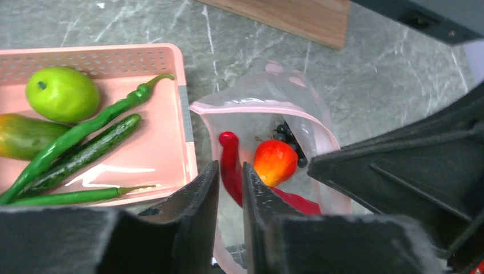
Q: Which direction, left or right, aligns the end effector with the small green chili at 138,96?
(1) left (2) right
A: (1) left
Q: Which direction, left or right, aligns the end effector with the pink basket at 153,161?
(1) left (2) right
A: (1) left
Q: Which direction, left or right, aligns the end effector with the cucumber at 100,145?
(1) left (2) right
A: (1) left
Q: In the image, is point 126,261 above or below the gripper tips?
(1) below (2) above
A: (1) below
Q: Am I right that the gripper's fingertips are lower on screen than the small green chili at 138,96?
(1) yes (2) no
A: (1) yes
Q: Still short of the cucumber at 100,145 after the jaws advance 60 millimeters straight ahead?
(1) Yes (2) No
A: (1) Yes
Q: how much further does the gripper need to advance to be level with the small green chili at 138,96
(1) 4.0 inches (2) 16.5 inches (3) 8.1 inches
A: (3) 8.1 inches
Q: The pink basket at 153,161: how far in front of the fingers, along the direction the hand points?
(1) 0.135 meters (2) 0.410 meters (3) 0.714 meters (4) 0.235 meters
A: (1) 0.135 meters
